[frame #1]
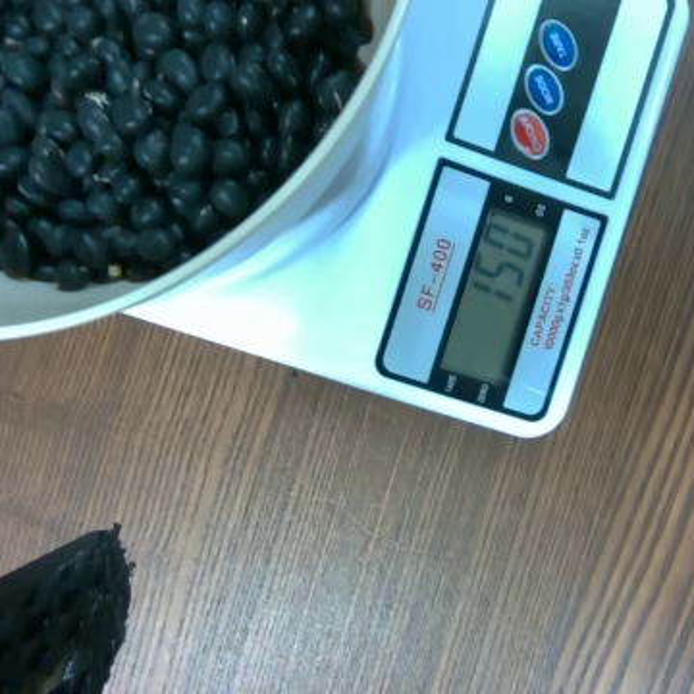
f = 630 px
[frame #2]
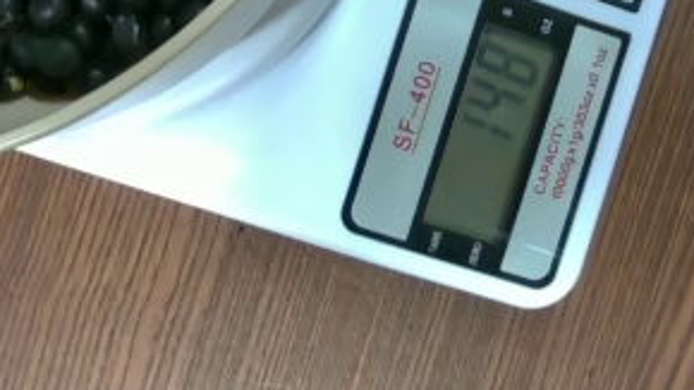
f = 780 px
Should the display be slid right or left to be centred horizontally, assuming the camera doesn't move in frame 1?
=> left
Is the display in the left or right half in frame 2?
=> right
